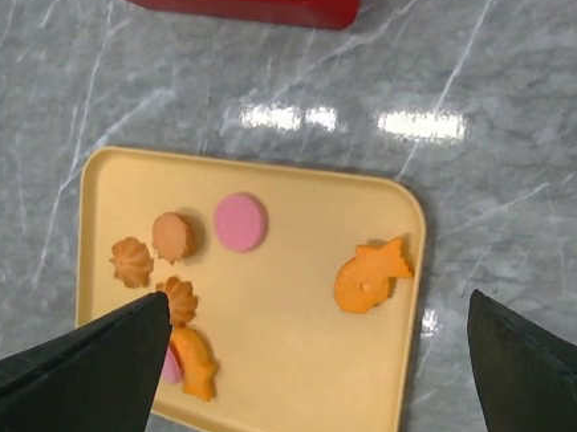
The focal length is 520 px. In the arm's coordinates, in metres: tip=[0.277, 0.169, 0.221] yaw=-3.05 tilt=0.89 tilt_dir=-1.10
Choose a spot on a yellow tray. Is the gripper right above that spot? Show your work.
Yellow tray: at (297, 378)
Going straight down, the gripper lands at: (464, 248)
Error right in the picture ≈ -0.122 m
Error up in the picture ≈ -0.102 m
Picture right, in the arm's axes = (cos(yaw), sin(yaw)) = (cos(-3.05), sin(-3.05)) = (-0.996, -0.091)
Picture up, in the arm's axes = (-sin(yaw), cos(yaw)) = (0.091, -0.996)
Move = error right · picture right + error up · picture up = -0.122 · (-0.996, -0.091) + (-0.102) · (0.091, -0.996) = (0.112, 0.113) m
New position = tip + move = (0.277, 0.169) + (0.112, 0.113) = (0.389, 0.282) m
Length of the move = √(0.112² + 0.113²) = 0.159 m
Lined up (within 0.02 m)? 0.159 ≥ 0.02, so no
